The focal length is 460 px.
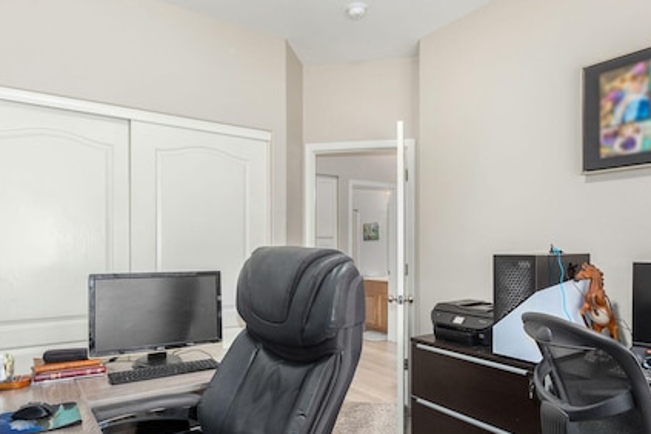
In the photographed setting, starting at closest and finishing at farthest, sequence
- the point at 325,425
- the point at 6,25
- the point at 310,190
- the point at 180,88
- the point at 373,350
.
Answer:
the point at 325,425 → the point at 6,25 → the point at 180,88 → the point at 310,190 → the point at 373,350

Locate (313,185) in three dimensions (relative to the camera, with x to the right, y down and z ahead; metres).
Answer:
(-0.10, -0.25, 3.77)

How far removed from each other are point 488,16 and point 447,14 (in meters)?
0.28

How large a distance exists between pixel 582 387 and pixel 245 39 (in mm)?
2930

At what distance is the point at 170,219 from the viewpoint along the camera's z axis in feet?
9.54

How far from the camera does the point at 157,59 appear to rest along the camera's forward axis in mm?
2909

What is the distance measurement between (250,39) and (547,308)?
2592 mm

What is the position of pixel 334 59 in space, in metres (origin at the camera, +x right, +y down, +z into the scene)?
(0.07, -1.28, 3.80)

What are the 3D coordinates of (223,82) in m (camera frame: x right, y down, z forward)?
(-0.70, -0.91, 3.18)

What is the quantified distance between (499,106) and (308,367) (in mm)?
2229

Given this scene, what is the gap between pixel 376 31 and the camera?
131 inches

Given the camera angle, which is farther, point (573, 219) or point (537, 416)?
point (573, 219)

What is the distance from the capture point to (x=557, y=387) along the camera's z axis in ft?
4.85

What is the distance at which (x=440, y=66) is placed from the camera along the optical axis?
10.8 ft

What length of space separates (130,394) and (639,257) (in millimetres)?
2321

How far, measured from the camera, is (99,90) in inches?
105

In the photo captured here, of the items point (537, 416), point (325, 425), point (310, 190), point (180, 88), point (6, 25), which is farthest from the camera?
point (310, 190)

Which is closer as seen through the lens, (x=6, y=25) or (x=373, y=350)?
(x=6, y=25)

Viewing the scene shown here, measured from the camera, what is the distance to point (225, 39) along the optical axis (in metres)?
3.20

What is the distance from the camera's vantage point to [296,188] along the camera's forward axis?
362 cm

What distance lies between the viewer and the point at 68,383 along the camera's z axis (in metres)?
1.76

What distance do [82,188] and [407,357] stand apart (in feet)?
7.47
